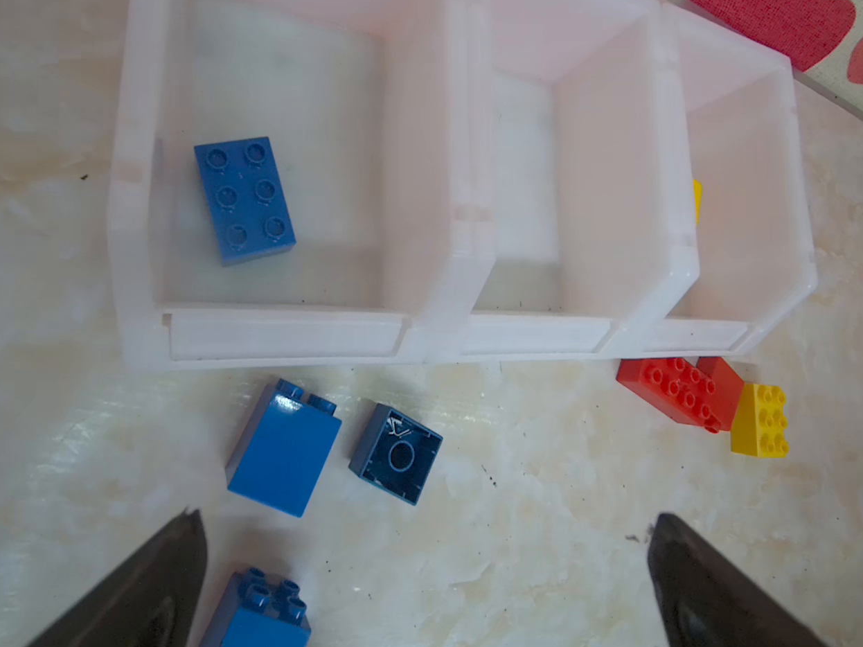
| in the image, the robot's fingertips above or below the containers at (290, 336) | below |
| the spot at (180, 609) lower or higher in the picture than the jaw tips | lower |
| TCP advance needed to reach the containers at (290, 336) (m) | 0.091 |
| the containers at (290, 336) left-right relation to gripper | left |
